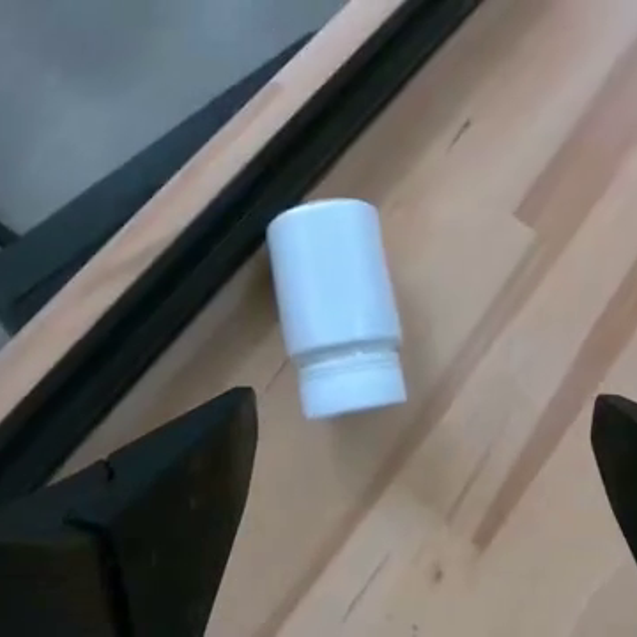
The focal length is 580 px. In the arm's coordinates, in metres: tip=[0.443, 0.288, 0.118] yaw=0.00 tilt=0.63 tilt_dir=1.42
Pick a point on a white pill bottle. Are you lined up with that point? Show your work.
White pill bottle: at (326, 236)
Where the gripper would land if lowered vertically: (378, 453)
Error right in the image ≈ -0.021 m
Error up in the image ≈ 0.068 m
Image right, in the arm's axes = (cos(yaw), sin(yaw)) = (cos(0.00), sin(0.00)) = (1.000, 0.000)
Image up, in the arm's axes = (-sin(yaw), cos(yaw)) = (0.000, 1.000)
Move = error right · image right + error up · image up = -0.021 · (1.000, 0.000) + 0.068 · (0.000, 1.000) = (-0.021, 0.068) m
Goal = tip + move = (0.443, 0.288) + (-0.021, 0.068) = (0.422, 0.356) m
Length of the move = √((-0.021)² + 0.068²) = 0.071 m
Lined up (within 0.02 m)? 0.071 ≥ 0.02, so no
